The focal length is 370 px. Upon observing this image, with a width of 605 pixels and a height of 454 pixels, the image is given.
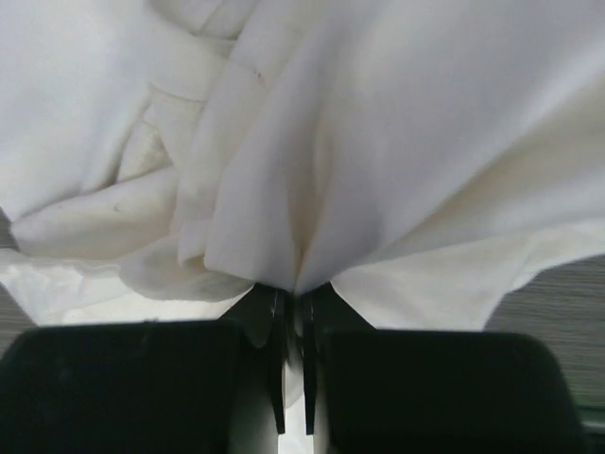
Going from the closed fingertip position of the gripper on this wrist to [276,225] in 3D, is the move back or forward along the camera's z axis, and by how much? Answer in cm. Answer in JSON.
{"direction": "back", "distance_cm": 2.9}

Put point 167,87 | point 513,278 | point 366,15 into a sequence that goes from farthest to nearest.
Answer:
point 513,278, point 167,87, point 366,15

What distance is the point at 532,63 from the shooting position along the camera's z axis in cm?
12.1

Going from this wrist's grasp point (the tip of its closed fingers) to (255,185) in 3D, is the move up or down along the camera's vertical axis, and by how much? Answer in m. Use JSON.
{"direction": "up", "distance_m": 0.031}

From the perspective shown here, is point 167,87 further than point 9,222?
No

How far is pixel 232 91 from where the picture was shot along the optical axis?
0.134m

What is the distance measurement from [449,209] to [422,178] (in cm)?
1.9

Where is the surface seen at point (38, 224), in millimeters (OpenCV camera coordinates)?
(-125, -1, 172)

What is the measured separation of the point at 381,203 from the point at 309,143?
0.109 feet

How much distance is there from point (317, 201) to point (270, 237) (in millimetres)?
21

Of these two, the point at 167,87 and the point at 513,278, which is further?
the point at 513,278

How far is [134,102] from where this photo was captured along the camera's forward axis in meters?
0.145

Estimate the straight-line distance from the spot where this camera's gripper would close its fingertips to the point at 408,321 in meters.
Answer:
0.058

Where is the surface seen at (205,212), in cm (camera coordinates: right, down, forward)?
(-3.9, -0.6, 14.9)

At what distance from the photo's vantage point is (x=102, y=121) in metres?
0.151

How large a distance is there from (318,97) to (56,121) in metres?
0.114

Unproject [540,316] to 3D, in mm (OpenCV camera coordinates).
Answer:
(125, 47, 194)

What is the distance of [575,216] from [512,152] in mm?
35

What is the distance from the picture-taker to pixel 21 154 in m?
0.163

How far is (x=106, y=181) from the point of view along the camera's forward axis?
0.162 metres

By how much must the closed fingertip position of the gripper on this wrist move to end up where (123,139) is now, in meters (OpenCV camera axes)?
(-0.072, -0.054, 0.004)

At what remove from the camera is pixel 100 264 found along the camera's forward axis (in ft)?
0.567

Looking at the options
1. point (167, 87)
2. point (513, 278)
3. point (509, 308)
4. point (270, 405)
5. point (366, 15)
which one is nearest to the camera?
point (270, 405)

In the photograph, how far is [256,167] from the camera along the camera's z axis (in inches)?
4.76

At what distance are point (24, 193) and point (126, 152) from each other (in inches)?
2.38

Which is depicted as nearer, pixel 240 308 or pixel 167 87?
pixel 240 308

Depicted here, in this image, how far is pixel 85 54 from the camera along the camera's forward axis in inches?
5.48
